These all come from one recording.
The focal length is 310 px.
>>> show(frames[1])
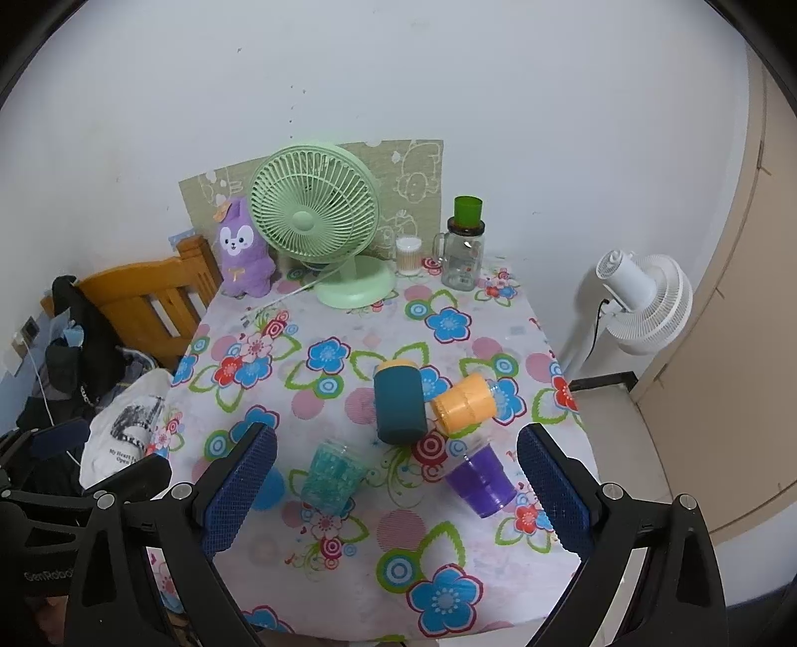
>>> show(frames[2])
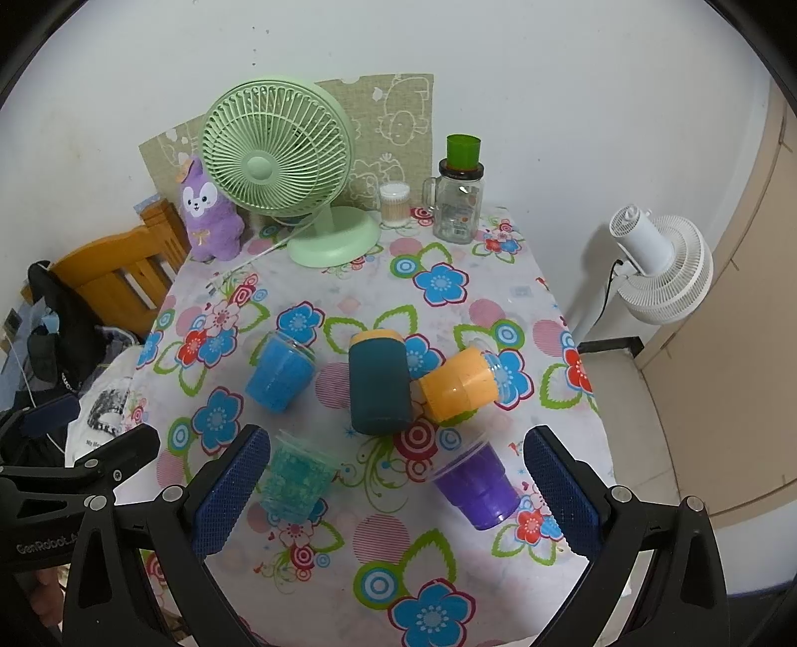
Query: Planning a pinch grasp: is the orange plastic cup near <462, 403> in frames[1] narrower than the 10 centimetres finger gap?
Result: yes
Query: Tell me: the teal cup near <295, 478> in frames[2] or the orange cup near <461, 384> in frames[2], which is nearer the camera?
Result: the teal cup
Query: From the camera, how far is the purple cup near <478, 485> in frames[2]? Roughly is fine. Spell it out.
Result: twenty-four centimetres
